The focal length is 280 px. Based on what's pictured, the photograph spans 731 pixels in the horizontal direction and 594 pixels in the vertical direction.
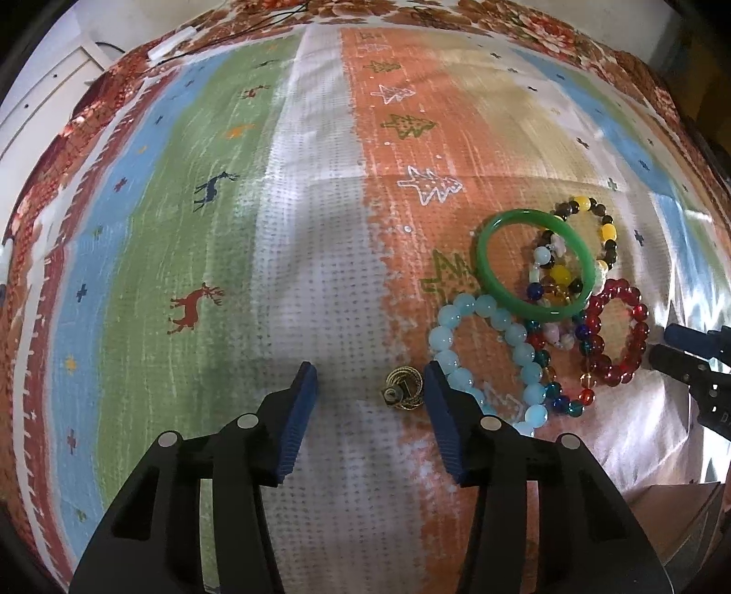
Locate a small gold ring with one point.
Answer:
(402, 386)

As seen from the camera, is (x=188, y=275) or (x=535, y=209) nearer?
(x=188, y=275)

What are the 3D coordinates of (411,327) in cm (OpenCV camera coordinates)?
(1.9, 1.2, 12.7)

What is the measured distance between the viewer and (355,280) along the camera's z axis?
0.14 m

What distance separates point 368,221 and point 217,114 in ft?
0.69

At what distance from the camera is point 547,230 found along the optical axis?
148mm

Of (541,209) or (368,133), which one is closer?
(541,209)

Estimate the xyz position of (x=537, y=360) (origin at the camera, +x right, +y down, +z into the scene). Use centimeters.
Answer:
(8.5, 3.0, 12.3)

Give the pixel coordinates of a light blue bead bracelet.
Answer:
[491,354]

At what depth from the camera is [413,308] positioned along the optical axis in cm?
13.1

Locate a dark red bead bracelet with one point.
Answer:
[617, 334]

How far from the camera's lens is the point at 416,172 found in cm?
16.5

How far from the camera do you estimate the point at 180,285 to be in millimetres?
131

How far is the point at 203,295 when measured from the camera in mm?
129

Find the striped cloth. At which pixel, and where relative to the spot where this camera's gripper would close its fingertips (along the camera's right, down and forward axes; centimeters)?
[229, 229], offset (-8.2, -7.7, 1.4)

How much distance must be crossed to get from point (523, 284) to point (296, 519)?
162 mm

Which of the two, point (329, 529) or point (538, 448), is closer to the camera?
point (538, 448)

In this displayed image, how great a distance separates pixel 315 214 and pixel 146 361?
5.01 inches

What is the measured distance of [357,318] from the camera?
12.7cm

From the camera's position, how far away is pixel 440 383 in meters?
0.10

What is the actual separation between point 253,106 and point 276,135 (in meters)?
0.07

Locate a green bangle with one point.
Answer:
(537, 263)
